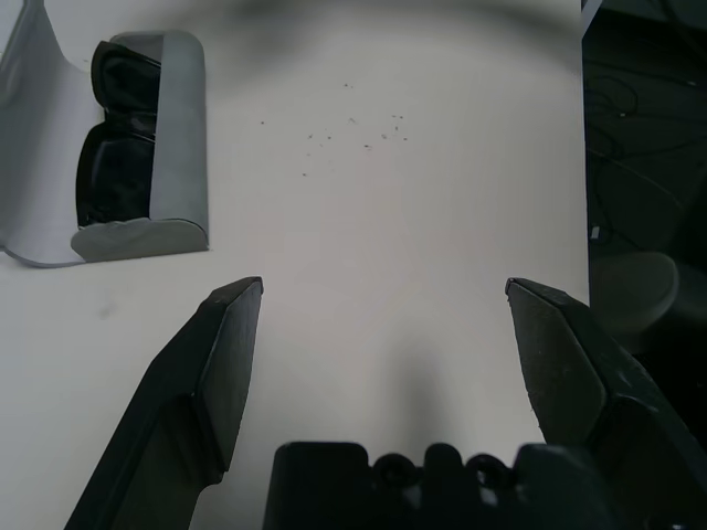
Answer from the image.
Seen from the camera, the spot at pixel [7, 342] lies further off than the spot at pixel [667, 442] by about 108 millimetres.
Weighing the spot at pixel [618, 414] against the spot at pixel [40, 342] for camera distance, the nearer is the spot at pixel [618, 414].
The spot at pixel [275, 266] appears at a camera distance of 205 millimetres.
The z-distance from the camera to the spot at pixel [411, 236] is 220 millimetres.
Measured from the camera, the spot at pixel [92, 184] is 197 millimetres away.
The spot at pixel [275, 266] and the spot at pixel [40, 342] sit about 101 millimetres from each other.
